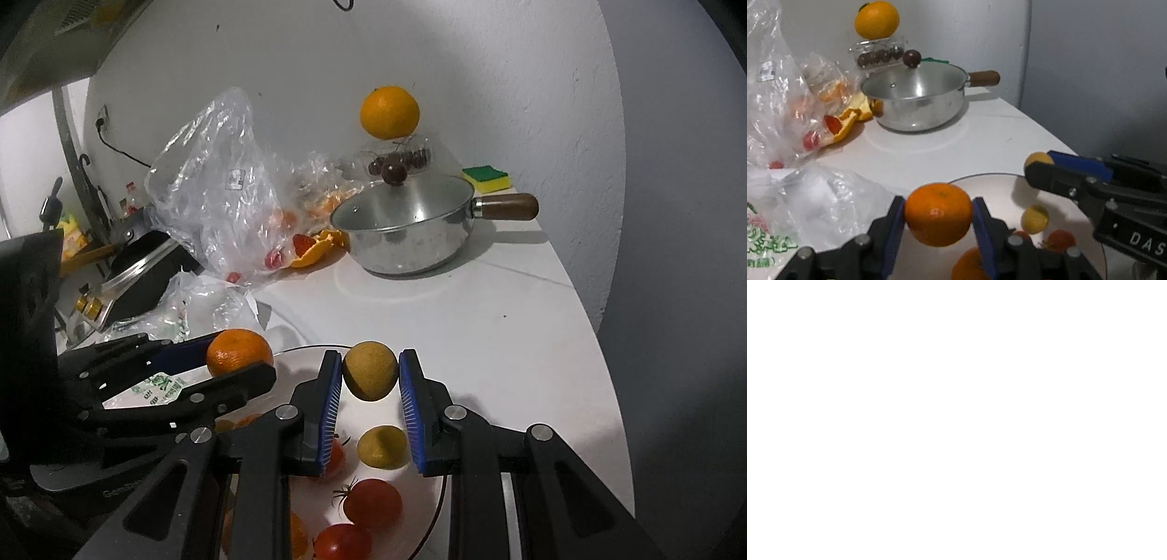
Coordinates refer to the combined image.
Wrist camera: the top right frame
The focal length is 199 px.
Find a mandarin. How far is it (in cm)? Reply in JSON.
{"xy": [937, 218], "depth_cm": 10.0}
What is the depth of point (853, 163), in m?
0.249
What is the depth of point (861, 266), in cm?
6.3
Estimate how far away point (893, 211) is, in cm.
10.2
